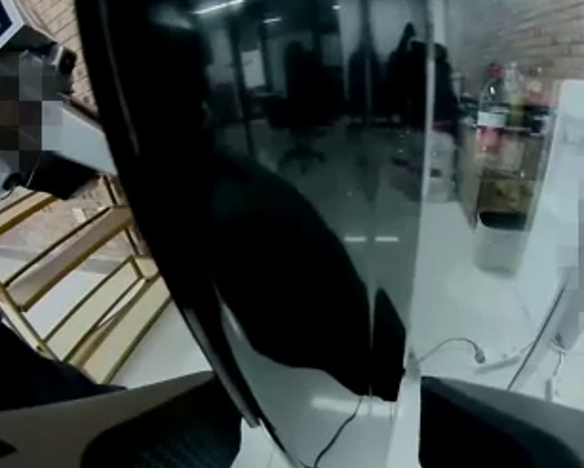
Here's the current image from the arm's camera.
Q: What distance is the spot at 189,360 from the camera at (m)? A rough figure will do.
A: 1.02 m.
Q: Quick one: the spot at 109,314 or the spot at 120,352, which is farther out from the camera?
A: The spot at 109,314.
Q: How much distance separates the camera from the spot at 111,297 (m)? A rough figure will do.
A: 1.28 m.
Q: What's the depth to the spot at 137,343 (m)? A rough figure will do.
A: 1.09 m.
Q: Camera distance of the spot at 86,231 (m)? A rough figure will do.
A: 1.11 m.
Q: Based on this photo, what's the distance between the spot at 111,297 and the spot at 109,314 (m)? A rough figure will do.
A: 0.09 m.
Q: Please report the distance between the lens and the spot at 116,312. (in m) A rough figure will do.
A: 1.18 m.
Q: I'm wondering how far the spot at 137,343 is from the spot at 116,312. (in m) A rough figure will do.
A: 0.19 m.
